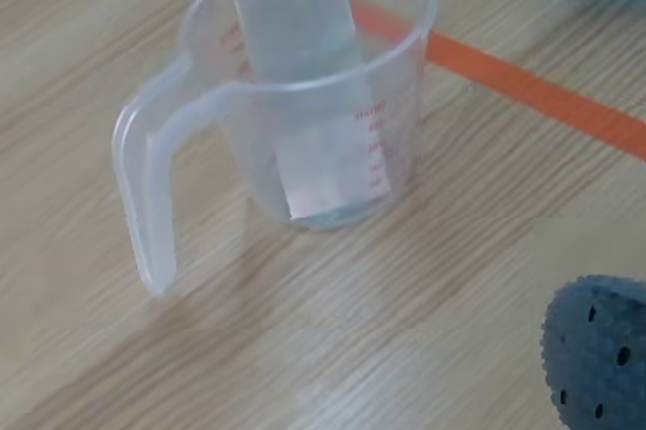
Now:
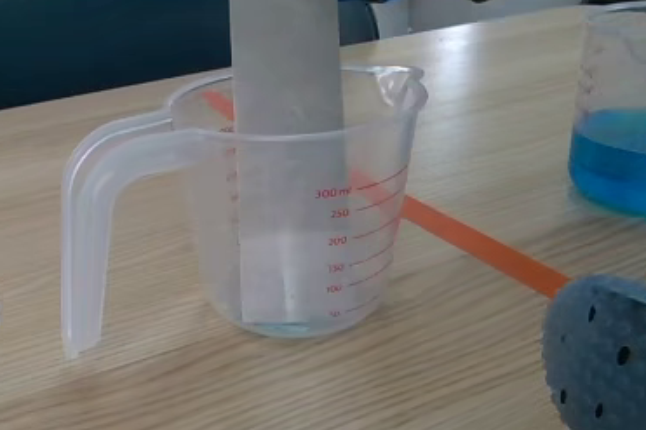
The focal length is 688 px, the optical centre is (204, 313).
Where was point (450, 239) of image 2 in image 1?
[452, 67]
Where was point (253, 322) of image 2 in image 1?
[301, 219]
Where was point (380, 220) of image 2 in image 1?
[407, 110]
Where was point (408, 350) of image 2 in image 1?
[443, 210]
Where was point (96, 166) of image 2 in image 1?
[146, 141]
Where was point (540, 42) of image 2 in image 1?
out of view
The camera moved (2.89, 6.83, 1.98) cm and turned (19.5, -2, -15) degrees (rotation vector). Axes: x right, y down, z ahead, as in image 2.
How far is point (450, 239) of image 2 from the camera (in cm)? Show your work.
Same point in image 1: (452, 67)
Lens distortion: small
With the camera's turn undone = (452, 67) rotated by (-19.5, 2, 15) degrees = (492, 379)
Parallax in y = 379 - 239 = 140 px
Pixels from centre = 379 - 313 = 66 px
Depth = (focal length * move down - pixels from centre * move ahead) / parallax = (688 * 6.83 - 66 * 1.98) / 140 = (4699.04 - 130.68) / 140 = 4568.36 / 140 = 32.6 cm
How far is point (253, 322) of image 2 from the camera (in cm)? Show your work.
Same point in image 1: (301, 219)
Lens distortion: small
With the camera's turn undone = (301, 219) rotated by (-19.5, 2, 15) degrees = (318, 486)
Parallax in y = 486 - 322 = 164 px
Pixels from centre = 486 - 313 = 173 px
Depth = (focal length * move down - pixels from centre * move ahead) / parallax = (688 * 6.83 - 173 * 1.98) / 164 = (4699.04 - 342.54) / 164 = 4356.5 / 164 = 26.6 cm
